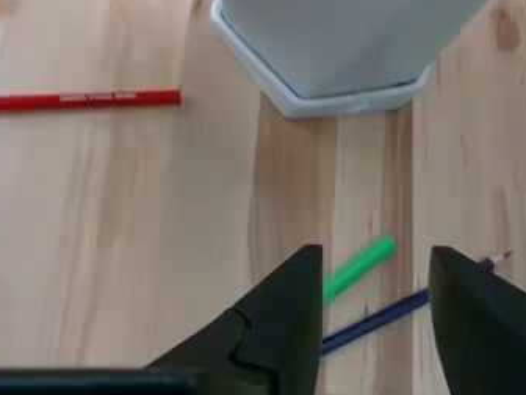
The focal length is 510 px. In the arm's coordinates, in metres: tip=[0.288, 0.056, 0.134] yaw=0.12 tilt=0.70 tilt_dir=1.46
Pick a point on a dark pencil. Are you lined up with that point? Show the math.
Dark pencil: at (382, 318)
Where the gripper would land if lowered straight down: (302, 320)
Error right in the picture ≈ 0.040 m
Error up in the picture ≈ 0.001 m
Picture right, in the arm's axes = (cos(yaw), sin(yaw)) = (cos(0.12), sin(0.12)) = (0.993, 0.120)
Picture up, in the arm's axes = (-sin(yaw), cos(yaw)) = (-0.120, 0.993)
Move = error right × picture right + error up × picture up = 0.040 × (0.993, 0.120) + 0.001 × (-0.120, 0.993) = (0.040, 0.006) m
Goal = tip + move = (0.288, 0.056) + (0.040, 0.006) = (0.328, 0.062) m
Distance to move = √(0.040² + 0.006²) = 0.040 m
Lined up (within 0.02 m)? 0.040 ≥ 0.02, so no
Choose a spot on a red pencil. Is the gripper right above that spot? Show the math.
Red pencil: at (121, 99)
Where the gripper would land if lowered straight down: (302, 320)
Error right in the picture ≈ -0.097 m
Error up in the picture ≈ 0.107 m
Picture right, in the arm's axes = (cos(yaw), sin(yaw)) = (cos(0.12), sin(0.12)) = (0.993, 0.120)
Picture up, in the arm's axes = (-sin(yaw), cos(yaw)) = (-0.120, 0.993)
Move = error right × picture right + error up × picture up = -0.097 × (0.993, 0.120) + 0.107 × (-0.120, 0.993) = (-0.109, 0.095) m
Goal = tip + move = (0.288, 0.056) + (-0.109, 0.095) = (0.179, 0.151) m
Distance to move = √((-0.109)² + 0.095²) = 0.145 m
Lined up (within 0.02 m)? 0.145 ≥ 0.02, so no
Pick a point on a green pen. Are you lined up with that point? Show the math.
Green pen: at (382, 248)
Where the gripper would land if lowered straight down: (302, 320)
Error right in the picture ≈ 0.040 m
Error up in the picture ≈ 0.036 m
Picture right, in the arm's axes = (cos(yaw), sin(yaw)) = (cos(0.12), sin(0.12)) = (0.993, 0.120)
Picture up, in the arm's axes = (-sin(yaw), cos(yaw)) = (-0.120, 0.993)
Move = error right × picture right + error up × picture up = 0.040 × (0.993, 0.120) + 0.036 × (-0.120, 0.993) = (0.035, 0.041) m
Goal = tip + move = (0.288, 0.056) + (0.035, 0.041) = (0.323, 0.097) m
Distance to move = √(0.035² + 0.041²) = 0.054 m
Lined up (within 0.02 m)? 0.054 ≥ 0.02, so no
